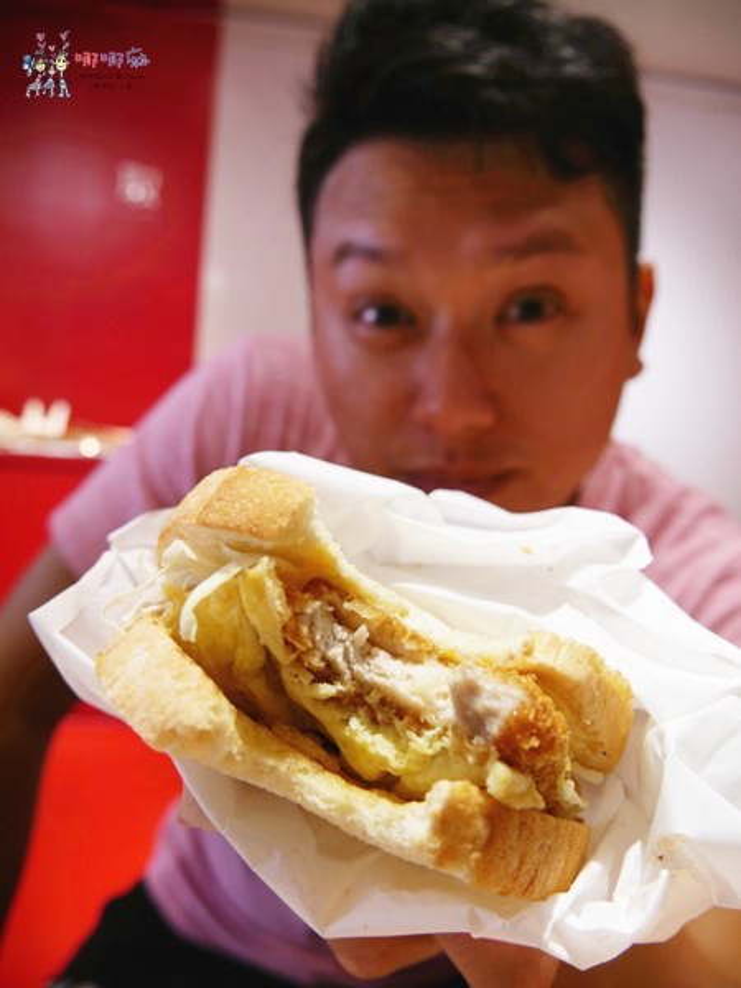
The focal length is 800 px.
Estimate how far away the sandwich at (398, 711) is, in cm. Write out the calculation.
Edges: (158, 541), (618, 764)
Actual span ≈ 15.2 cm
Span in the image = √((618 - 158)² + (764 - 541)²) = 511 px
Distance = focal length · actual span / span in the image = 800 · 15.2 / 511 = 23.8 cm
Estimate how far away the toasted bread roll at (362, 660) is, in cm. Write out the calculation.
Edges: (158, 535), (619, 762)
Actual span ≈ 15.3 cm
Span in the image = √((619 - 158)² + (762 - 535)²) = 514 px
Distance = focal length · actual span / span in the image = 800 · 15.3 / 514 = 23.8 cm
